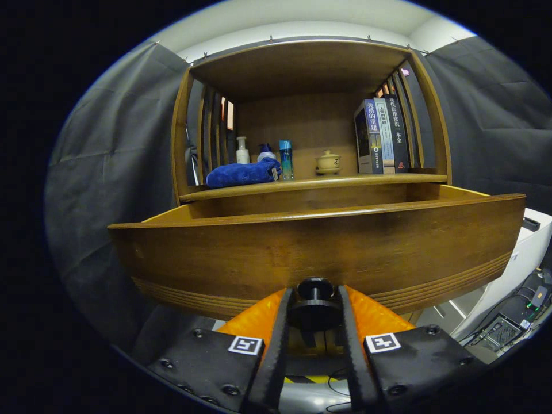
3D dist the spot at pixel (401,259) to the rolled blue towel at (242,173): 0.41 meters
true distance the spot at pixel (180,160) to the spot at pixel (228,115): 0.35 meters
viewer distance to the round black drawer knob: 0.13 meters
